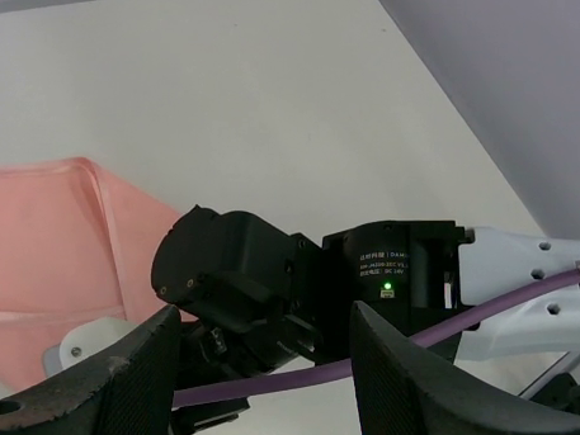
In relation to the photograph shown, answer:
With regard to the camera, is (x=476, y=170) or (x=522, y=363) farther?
(x=476, y=170)

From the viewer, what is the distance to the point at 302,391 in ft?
1.72

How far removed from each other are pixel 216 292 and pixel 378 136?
1.709 ft

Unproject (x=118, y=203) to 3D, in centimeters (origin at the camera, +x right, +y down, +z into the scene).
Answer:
(-18.6, -1.5, 53.1)

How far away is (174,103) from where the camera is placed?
61.7cm

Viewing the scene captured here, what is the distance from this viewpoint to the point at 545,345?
0.844ft

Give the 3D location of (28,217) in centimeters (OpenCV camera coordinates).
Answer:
(-26.5, 0.0, 49.0)

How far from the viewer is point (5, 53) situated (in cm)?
56.0

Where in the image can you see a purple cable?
(330,373)

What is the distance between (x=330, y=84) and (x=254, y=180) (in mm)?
218

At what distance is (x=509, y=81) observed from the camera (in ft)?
2.63

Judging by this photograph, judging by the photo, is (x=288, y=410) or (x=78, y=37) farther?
(x=78, y=37)

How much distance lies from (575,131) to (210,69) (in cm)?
53.4

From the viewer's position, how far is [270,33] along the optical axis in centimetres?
73.5

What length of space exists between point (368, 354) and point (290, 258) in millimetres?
158

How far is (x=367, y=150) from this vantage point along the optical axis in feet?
2.32

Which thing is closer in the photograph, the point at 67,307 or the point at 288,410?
the point at 67,307

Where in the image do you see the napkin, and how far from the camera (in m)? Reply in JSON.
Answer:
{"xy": [5, 251], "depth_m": 0.467}

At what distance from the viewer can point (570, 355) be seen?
26.18 inches
